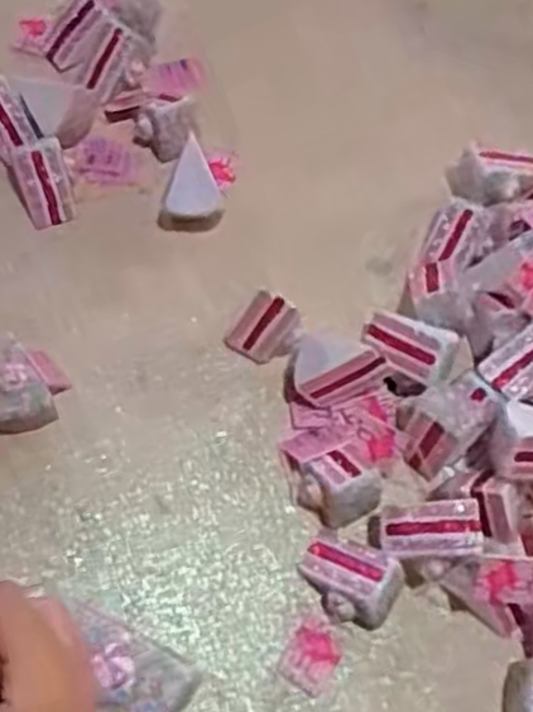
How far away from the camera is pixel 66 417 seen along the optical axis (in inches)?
31.85

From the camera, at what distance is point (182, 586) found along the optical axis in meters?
0.768

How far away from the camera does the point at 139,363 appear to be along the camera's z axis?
0.847m

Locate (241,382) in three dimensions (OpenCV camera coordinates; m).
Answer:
(-0.027, 0.026, 0.849)

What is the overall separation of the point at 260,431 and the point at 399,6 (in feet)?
1.902

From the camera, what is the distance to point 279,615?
0.773 metres

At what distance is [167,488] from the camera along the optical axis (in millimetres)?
792

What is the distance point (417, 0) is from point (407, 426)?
56.0 centimetres

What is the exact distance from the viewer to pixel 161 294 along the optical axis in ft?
2.871

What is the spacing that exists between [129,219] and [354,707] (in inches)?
20.59

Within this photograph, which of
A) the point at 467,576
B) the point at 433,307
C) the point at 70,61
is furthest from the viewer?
the point at 70,61

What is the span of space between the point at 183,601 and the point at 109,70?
575 mm

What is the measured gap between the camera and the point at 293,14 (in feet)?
3.593

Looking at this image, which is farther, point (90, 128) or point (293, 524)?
point (90, 128)

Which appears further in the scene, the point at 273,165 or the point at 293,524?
the point at 273,165

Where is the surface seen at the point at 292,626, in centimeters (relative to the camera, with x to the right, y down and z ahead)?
(2.1, 24.3, 77.0)

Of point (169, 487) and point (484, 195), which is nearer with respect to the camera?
point (169, 487)

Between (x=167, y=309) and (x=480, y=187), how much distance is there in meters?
0.363

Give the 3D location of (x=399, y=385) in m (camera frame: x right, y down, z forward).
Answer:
(0.130, 0.028, 0.858)

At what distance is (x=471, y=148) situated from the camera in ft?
3.090

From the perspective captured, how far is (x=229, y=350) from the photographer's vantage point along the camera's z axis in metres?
0.856

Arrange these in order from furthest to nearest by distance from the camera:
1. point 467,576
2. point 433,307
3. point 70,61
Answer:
point 70,61, point 433,307, point 467,576

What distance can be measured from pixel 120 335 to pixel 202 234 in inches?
5.80
